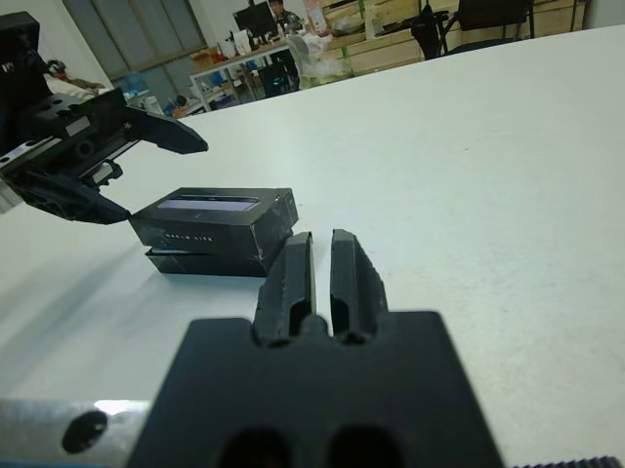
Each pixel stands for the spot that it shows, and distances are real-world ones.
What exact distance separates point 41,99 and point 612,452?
0.372 meters

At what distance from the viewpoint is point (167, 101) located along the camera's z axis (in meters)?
3.962

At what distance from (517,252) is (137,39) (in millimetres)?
4943

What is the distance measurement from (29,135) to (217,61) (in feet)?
12.230

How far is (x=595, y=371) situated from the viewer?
0.104 metres

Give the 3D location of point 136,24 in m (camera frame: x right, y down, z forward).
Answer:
(-2.317, -2.807, 3.516)

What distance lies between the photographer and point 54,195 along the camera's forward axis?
0.619ft

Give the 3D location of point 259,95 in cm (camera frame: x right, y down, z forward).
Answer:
(-81.5, -199.8, 372.0)

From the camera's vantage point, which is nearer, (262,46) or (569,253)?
(569,253)

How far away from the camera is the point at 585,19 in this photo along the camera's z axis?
68.53 inches

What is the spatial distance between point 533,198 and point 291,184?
0.672 feet

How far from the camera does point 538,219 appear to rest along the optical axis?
0.557 feet

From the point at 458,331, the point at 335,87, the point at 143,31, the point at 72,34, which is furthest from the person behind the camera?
the point at 143,31

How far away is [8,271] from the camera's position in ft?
1.080

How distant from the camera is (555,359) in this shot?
11.2 cm

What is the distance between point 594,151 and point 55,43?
4.421m

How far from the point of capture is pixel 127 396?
15.2 centimetres

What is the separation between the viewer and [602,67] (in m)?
0.314

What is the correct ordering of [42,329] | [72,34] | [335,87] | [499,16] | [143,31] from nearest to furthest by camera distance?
[42,329] < [335,87] < [499,16] < [72,34] < [143,31]

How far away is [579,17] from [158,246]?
2.768 metres

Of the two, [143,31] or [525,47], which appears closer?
[525,47]

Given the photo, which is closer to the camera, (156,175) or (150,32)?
(156,175)

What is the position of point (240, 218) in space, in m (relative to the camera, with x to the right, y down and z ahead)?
(-0.051, -0.020, 0.181)
